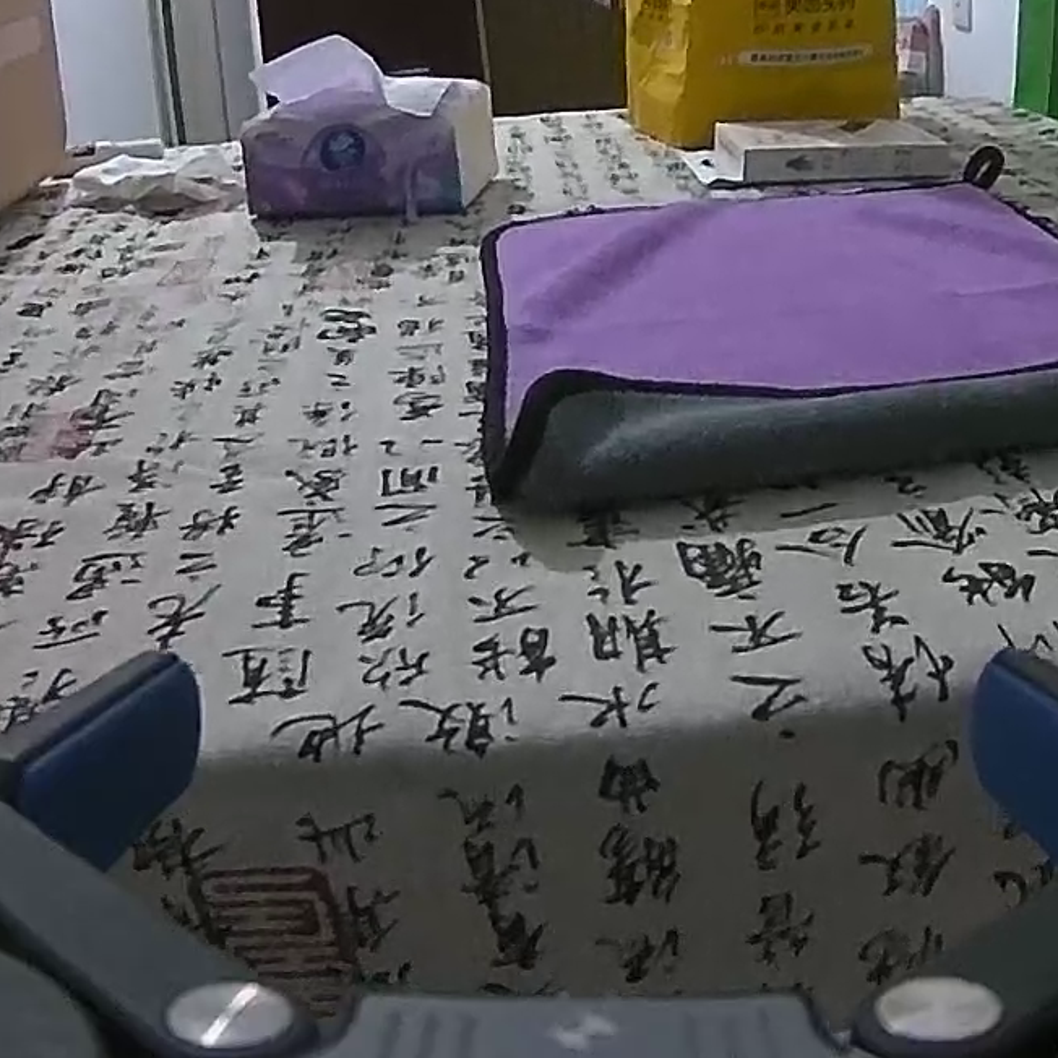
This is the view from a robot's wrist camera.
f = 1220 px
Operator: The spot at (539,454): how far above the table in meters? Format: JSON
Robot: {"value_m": 0.020}
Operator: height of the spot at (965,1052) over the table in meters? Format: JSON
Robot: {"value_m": 0.116}
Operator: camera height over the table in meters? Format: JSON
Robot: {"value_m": 0.172}
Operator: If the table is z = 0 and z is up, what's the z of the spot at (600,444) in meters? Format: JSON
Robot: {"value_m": 0.017}
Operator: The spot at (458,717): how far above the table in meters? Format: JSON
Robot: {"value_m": 0.000}
